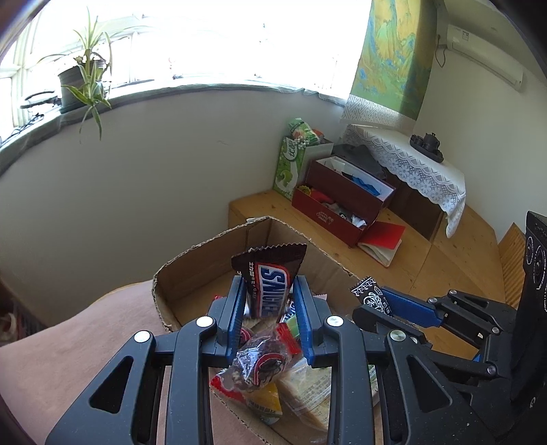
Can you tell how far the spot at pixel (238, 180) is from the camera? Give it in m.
Close to 0.756 meters.
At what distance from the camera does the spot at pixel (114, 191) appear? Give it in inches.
The spot at pixel (114, 191) sits about 17.9 inches away.
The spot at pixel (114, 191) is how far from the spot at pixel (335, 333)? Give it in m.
Somewhere around 0.610 meters.
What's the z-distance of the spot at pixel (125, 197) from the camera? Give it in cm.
Estimated at 49.4 centimeters.
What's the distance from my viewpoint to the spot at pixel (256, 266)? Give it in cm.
The camera is 11.2 centimeters from the spot at pixel (256, 266).
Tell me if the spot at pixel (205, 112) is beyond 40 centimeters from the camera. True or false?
True.
